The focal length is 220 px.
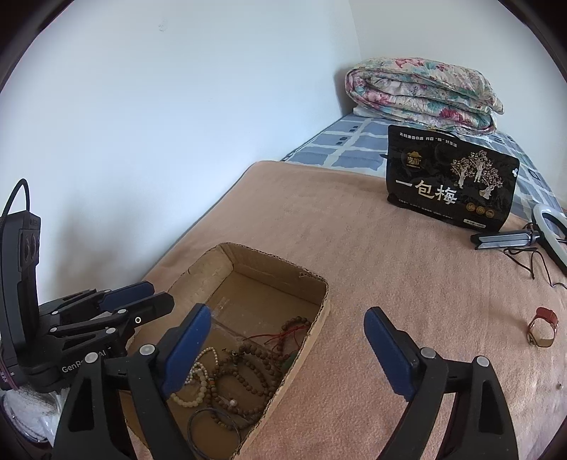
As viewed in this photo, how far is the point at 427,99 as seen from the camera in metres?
0.624

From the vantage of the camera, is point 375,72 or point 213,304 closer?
point 213,304

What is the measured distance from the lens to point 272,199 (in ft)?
1.468

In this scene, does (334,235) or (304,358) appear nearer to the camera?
(304,358)

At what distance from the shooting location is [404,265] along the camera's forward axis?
27.6cm

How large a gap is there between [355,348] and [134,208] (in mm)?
418

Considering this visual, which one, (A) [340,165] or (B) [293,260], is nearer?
(B) [293,260]

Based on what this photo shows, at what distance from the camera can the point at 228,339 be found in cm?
24.7

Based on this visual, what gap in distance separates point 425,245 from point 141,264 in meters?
0.516

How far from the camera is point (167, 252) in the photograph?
41.4cm

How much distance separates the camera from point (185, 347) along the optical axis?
0.263 feet

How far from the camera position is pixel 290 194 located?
44.6cm

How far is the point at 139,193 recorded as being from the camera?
33.0 centimetres

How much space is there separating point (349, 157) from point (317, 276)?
1.481 ft

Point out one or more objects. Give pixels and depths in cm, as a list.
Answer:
- bed (390, 268): 27.8 cm

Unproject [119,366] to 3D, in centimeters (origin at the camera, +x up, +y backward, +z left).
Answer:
(-4.7, -5.7, 6.5)

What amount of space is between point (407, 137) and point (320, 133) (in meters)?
0.564

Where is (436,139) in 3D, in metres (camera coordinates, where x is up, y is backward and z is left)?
(0.162, -0.243, -0.230)
